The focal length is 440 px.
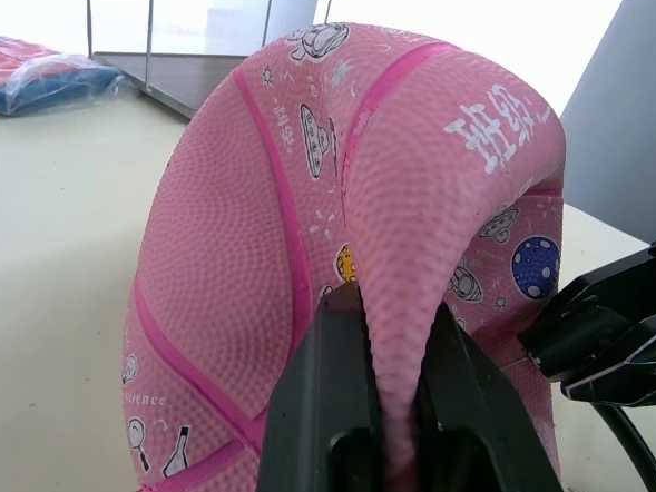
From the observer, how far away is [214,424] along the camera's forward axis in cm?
9.8

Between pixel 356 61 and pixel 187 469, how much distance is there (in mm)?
98

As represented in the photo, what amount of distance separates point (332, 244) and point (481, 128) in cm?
4.5

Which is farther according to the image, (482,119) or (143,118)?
(143,118)

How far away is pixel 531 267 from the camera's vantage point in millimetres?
127

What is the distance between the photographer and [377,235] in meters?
0.065

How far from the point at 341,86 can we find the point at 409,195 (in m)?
0.037

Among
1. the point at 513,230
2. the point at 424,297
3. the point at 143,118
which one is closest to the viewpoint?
the point at 424,297

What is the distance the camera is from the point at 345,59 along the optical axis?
0.094 m

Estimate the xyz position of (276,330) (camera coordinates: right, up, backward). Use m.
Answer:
(-0.012, -0.020, -0.102)

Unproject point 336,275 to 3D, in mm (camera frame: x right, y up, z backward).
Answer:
(2, -7, -103)

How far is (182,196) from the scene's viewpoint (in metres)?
0.126

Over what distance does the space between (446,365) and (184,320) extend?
0.071 meters

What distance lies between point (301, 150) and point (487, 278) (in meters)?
0.068

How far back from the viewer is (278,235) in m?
0.112

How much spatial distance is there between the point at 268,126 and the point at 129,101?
0.417 metres

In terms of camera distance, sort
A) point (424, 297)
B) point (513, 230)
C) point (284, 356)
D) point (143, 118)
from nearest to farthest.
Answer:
point (424, 297)
point (284, 356)
point (513, 230)
point (143, 118)

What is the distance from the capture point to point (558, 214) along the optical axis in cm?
12.6

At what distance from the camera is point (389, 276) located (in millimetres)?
63

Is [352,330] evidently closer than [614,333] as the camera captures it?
Yes

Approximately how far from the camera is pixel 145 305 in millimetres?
118

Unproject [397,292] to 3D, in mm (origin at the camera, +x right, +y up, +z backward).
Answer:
(10, -7, -62)
